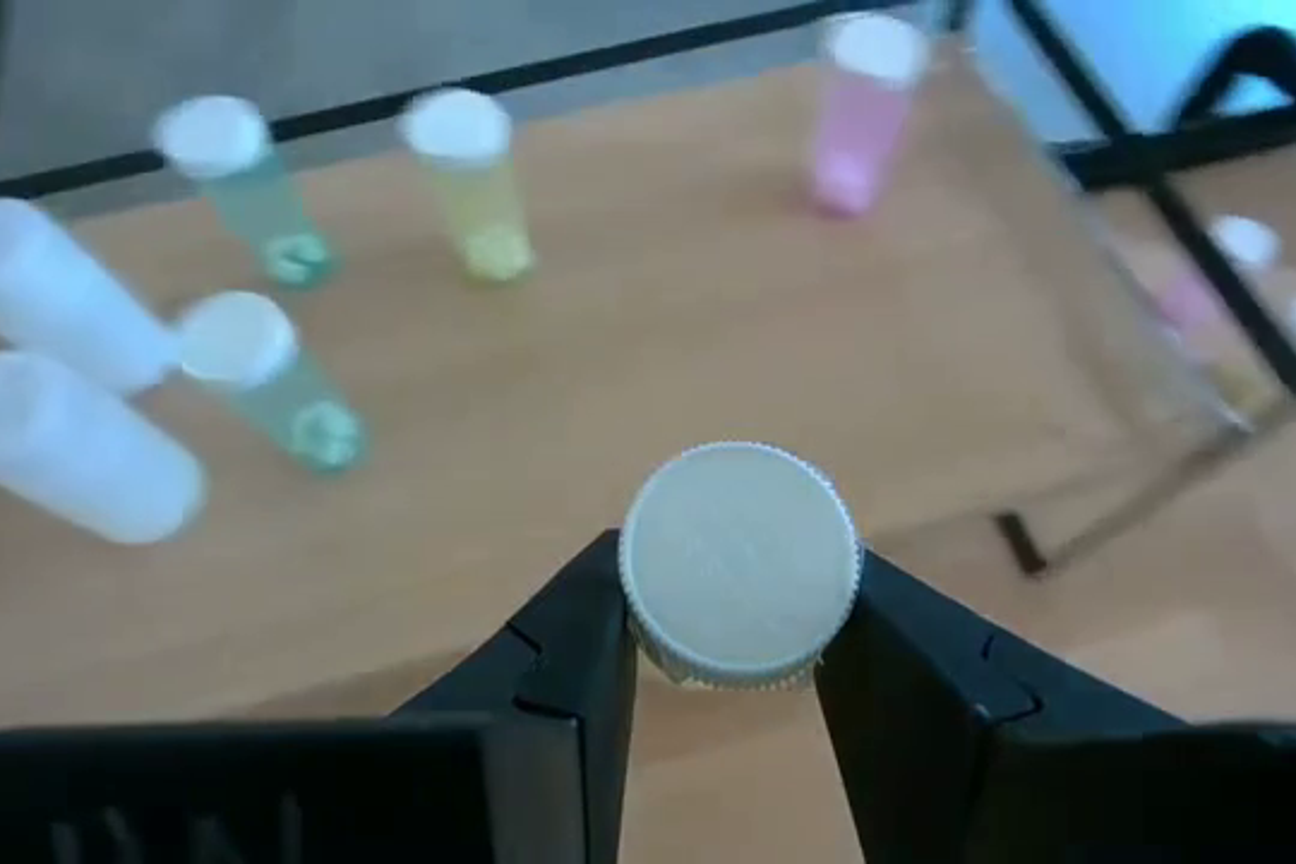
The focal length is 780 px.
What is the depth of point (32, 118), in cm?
178.2
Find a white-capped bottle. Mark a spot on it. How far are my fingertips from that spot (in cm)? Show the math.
Where the fingertips would meet: pixel (722, 575), depth: about 11.0 cm
White-capped bottle: pixel (740, 570), depth: about 8.7 cm
Forward = object depth - fingertip depth = 8.7 - 11.0 = -2.3 cm
Right of the fingertips: about 0.0 cm
Down from the fingertips: about -0.4 cm
Distance = sqrt(forward^2 + right^2 + down^2) = sqrt((-2.3)^2 + 0.0^2 + (-0.4)^2) = 2.3 cm
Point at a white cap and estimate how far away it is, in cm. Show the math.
Pixel: (649, 630)
Edges: (741, 442), (741, 687)
Size in the image = 687 - 442 = 245 px
True size: about 2.8 cm
Depth = focal length * true size / size in the image = 780 * 2.8 / 245 = 8.9 cm
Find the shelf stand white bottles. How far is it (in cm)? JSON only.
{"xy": [56, 445], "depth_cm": 18.6}
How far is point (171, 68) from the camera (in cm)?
184.5
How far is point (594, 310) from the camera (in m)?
0.26
